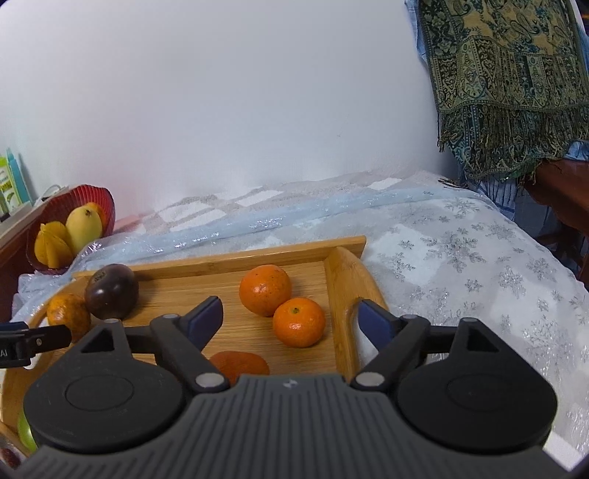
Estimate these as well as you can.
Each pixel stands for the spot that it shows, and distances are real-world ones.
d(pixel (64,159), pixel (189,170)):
15.4 inches
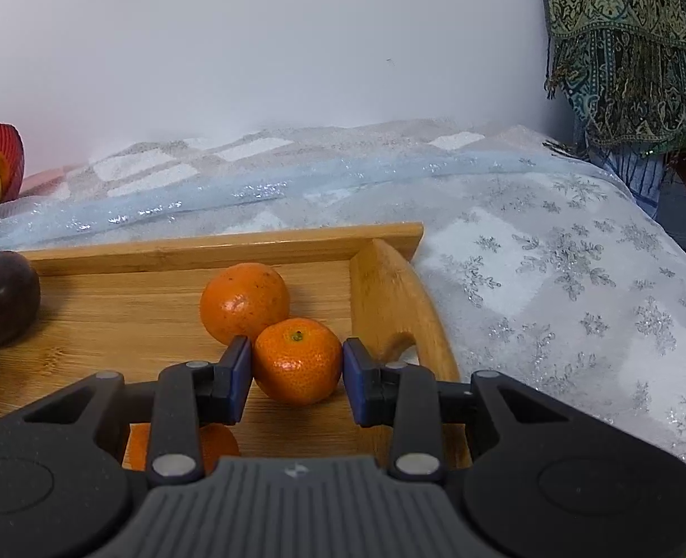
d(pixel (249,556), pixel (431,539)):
0.9 inches
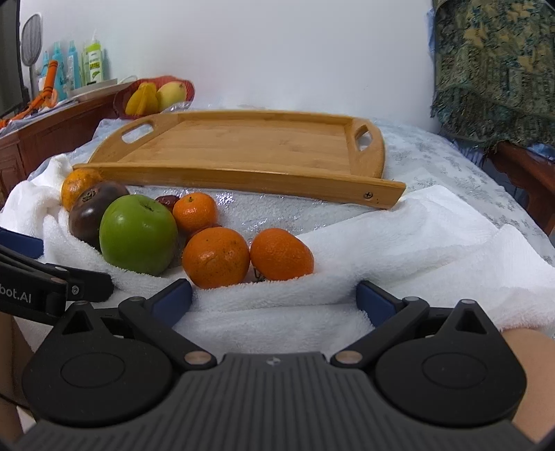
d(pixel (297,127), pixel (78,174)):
12.6 inches
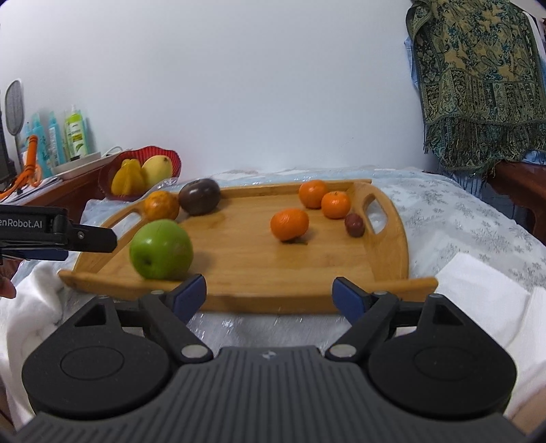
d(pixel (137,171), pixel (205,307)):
16.3 inches
